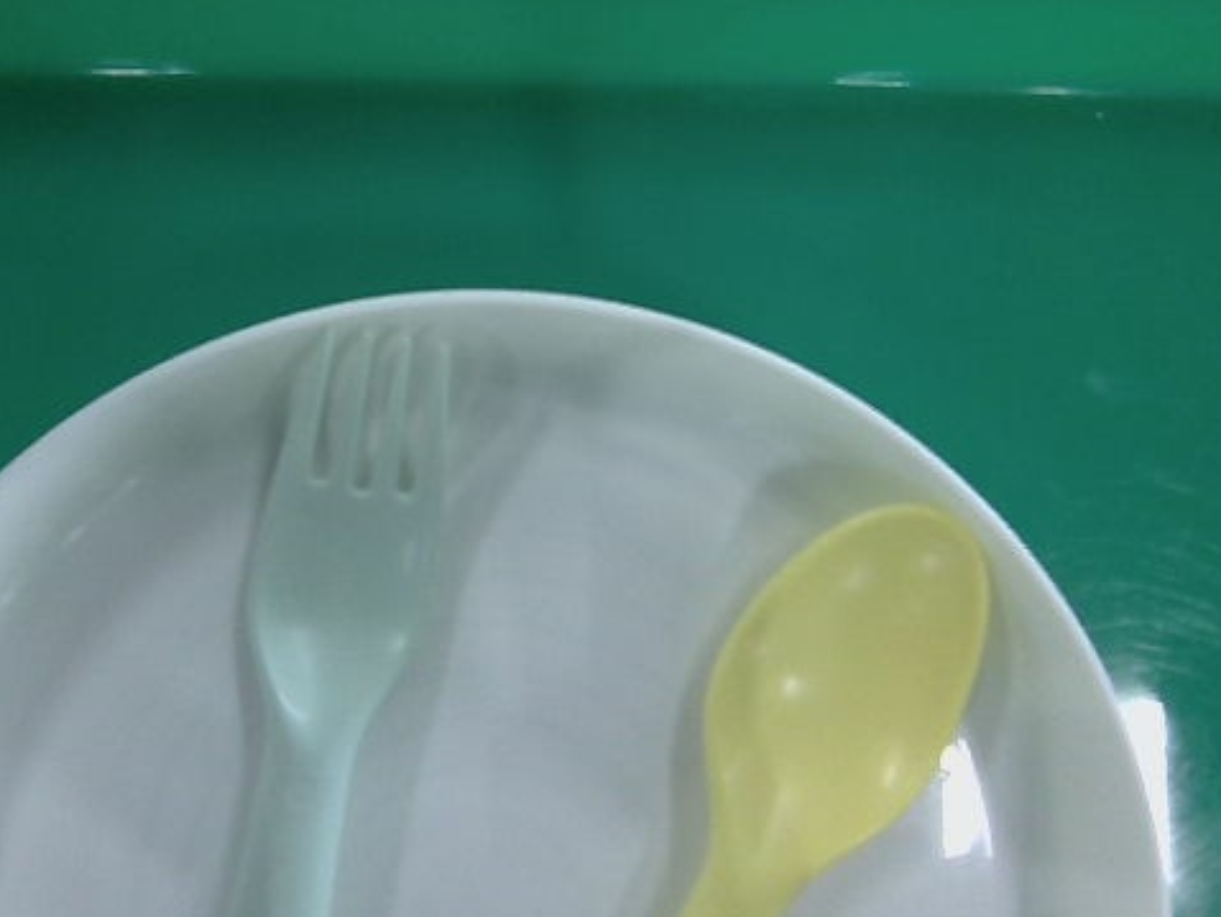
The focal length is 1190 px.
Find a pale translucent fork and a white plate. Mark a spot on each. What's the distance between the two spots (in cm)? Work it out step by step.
Pale translucent fork: pixel (348, 540), depth ≈ 17.0 cm
White plate: pixel (37, 759), depth ≈ 17.2 cm
Offset across the image ≈ 5.6 cm
Depth offset = 17.2 - 17.0 = 0.2 cm
Straight-line distance = sqrt(offset across the image^2 + depth offset^2) = sqrt(5.6^2 + 0.2^2) = 5.6 cm
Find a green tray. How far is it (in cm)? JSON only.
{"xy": [966, 131], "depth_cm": 17.7}
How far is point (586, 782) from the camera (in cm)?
17.5
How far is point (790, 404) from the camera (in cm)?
16.5
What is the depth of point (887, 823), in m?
0.169
